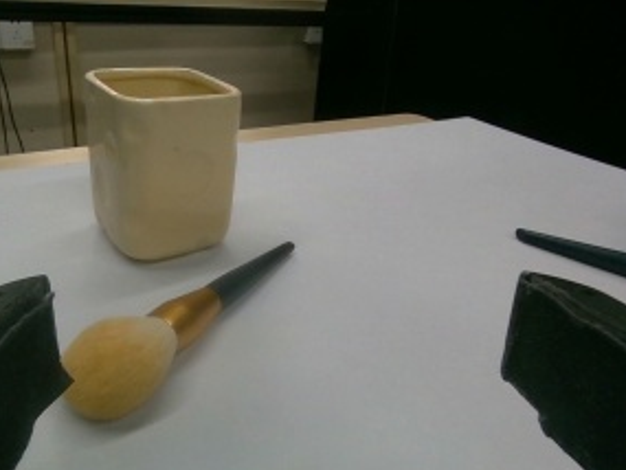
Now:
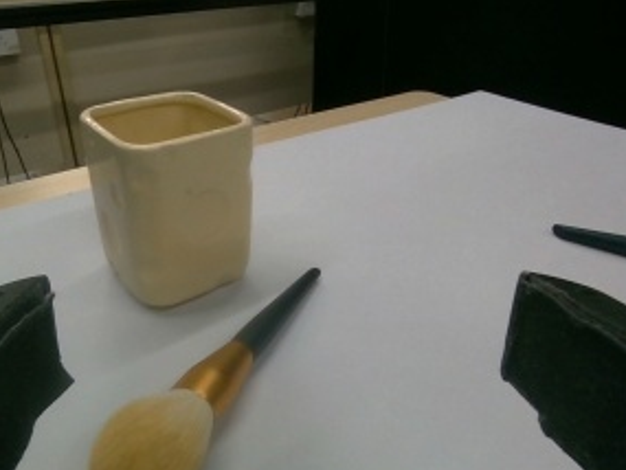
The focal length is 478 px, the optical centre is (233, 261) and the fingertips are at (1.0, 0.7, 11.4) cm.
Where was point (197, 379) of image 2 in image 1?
[167, 310]
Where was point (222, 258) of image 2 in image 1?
[203, 220]
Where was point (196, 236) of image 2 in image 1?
[180, 193]
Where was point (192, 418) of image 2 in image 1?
[157, 336]
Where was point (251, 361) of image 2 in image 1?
[219, 307]
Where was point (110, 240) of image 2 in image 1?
[101, 195]
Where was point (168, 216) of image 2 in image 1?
[155, 169]
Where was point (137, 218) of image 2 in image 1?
[127, 168]
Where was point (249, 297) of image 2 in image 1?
[225, 261]
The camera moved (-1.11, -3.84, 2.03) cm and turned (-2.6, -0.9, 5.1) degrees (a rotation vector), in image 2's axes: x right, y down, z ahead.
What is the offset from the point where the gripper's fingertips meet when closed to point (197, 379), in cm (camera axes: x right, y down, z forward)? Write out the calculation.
Match in image 1: (167, 310)
Lens distortion: small
Corrected for the turn = (167, 310) rotated by (2.6, 0.9, -5.1) degrees = (178, 293)
Disparity in y = 293 − 379 = -86 px
Pixels from centre = 293 − 261 = 32 px
Depth = (focal length × move down − pixels from centre × move ahead) ÷ disparity = (478 × (-3.84) − 32 × 2.03) ÷ (-86) = (-1835.52 − 64.96) ÷ (-86) = -1900.48 ÷ (-86) = 22.1 cm
Right of the camera = (x − centre x) × depth ÷ focal length = (197 − 233) × 22.1 ÷ 478 = -1.7 cm
Down from the camera = (y − centre y) × depth ÷ focal length = (379 − 261) × 22.1 ÷ 478 = 5.5 cm
Offset = (right, down, depth) − fingertips = (-1.7, 5.5, 22.1) − (1.0, 0.7, 11.4) = (-2.7, 4.8, 10.7) cm
If I closed now, would that point be between the fingertips? no
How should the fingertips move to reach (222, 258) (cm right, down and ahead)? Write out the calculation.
Match in image 1: (203, 220)
Lens distortion: small
Corrected for the turn = (203, 220) rotated by (2.6, 0.9, -5.1) degrees = (206, 201)
Disparity in y = 201 − 258 = -57 px
Pixels from centre = 201 − 261 = -60 px
Depth = (focal length × move down − pixels from centre × move ahead) ÷ disparity = (478 × (-3.84) − (-60) × 2.03) ÷ (-57) = (-1835.52 − (-121.8)) ÷ (-57) = -1713.72 ÷ (-57) = 30.1 cm
Right of the camera = (x − centre x) × depth ÷ focal length = (222 − 233) × 30.1 ÷ 478 = -0.7 cm
Down from the camera = (y − centre y) × depth ÷ focal length = (258 − 261) × 30.1 ÷ 478 = -0.2 cm
Offset = (right, down, depth) − fingertips = (-0.7, -0.2, 30.1) − (1.0, 0.7, 11.4) = (-1.7, -0.9, 18.7) cm
If I closed now, would that point be between the fingertips? no
